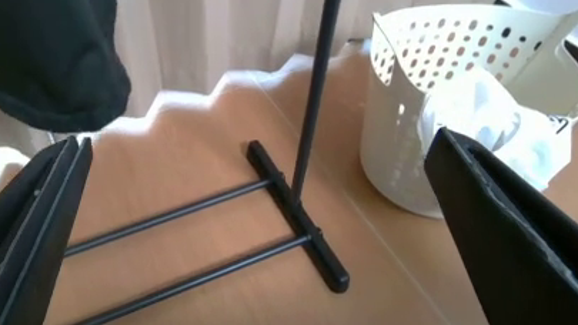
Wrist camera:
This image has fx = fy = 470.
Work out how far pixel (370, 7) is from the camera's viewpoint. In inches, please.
54.2 inches
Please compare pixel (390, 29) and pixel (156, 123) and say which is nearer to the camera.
pixel (390, 29)
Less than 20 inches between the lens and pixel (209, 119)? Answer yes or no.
no
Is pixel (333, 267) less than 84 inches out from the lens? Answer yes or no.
yes
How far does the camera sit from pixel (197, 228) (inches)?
39.7 inches
